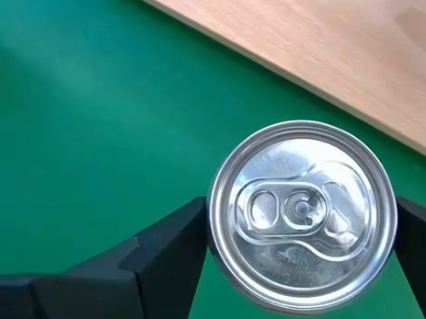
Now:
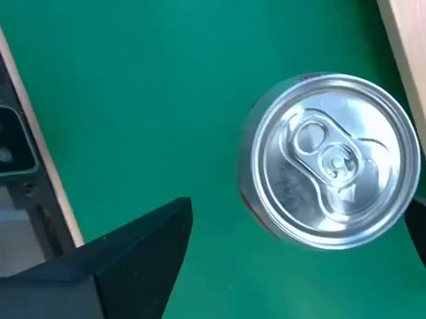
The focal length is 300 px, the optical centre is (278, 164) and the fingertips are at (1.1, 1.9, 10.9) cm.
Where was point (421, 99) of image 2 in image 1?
[339, 97]
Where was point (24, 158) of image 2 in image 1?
out of view
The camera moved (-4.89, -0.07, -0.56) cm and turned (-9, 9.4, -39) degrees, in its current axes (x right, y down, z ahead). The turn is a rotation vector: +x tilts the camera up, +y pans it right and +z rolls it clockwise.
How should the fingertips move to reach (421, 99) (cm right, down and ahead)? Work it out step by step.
In image 1: (339, 97)
Lens distortion: small
Corrected for the turn = (339, 97) rotated by (9, -9.4, 39) degrees = (338, 90)
Shift in x = 338 - 421 = -83 px
Pixels from centre = 338 - 278 = 60 px
Depth = (focal length · move right - pixels from centre · move ahead) / shift = (300 · (-4.89) - 60 · (-0.56)) / (-83) = (-1467 - (-33.6)) / (-83) = -1433.4 / (-83) = 17.3 cm
Right of the camera = (x - centre x) · depth / focal length = (421 - 278) · 17.3 / 300 = 8.2 cm
Down from the camera = (y - centre y) · depth / focal length = (99 - 164) · 17.3 / 300 = -3.7 cm
Offset = (right, down, depth) - fingertips = (8.2, -3.7, 17.3) - (1.1, 1.9, 10.9) = (7.1, -5.6, 6.4) cm
Between the fingers? no
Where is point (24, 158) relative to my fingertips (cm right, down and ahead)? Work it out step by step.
In image 1: out of view, so can't triangulate
Estimated depth ≈ 17.9 cm
Right of the camera ≈ -15.4 cm
Down from the camera ≈ -0.3 cm
Offset = (right, down, depth) - fingertips = (-15.4, -0.3, 17.9) - (1.1, 1.9, 10.9) = (-16.5, -2.2, 7.0) cm
Between the fingers? no
